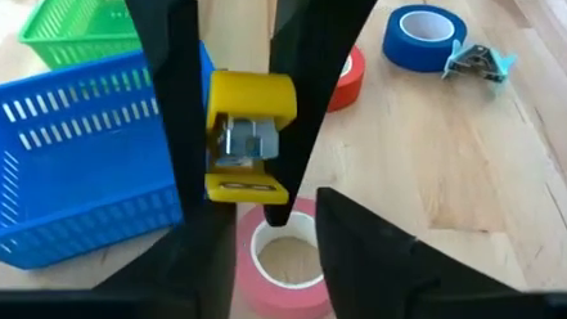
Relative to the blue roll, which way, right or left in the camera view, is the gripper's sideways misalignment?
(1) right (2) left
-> (2)
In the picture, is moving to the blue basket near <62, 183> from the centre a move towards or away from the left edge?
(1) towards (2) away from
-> (1)
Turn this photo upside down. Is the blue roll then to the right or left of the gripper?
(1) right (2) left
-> (2)
